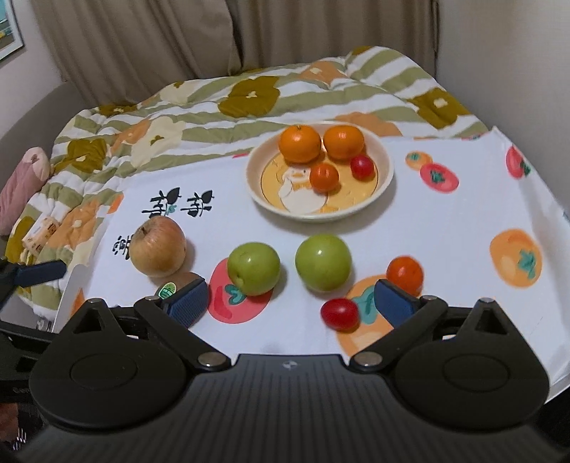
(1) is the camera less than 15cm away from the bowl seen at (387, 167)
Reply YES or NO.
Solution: NO.
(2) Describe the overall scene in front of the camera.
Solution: A white cloth with printed fruit and leaf designs is spread out, with several round fruits on it and a white bowl holding more fruit. Behind it is a bed with a striped, patterned cover, and curtains hang at the back. Black gripper fingers reach in from the bottom of the view.
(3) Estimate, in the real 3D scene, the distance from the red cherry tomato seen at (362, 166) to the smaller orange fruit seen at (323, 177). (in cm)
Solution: Around 5.6cm.
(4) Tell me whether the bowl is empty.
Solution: No, it isn't empty.
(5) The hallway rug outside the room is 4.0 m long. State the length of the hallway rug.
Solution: 4.0 m
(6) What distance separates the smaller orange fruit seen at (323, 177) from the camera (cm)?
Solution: Around 31.9cm.
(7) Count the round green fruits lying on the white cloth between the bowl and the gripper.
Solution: There are two round green fruits.
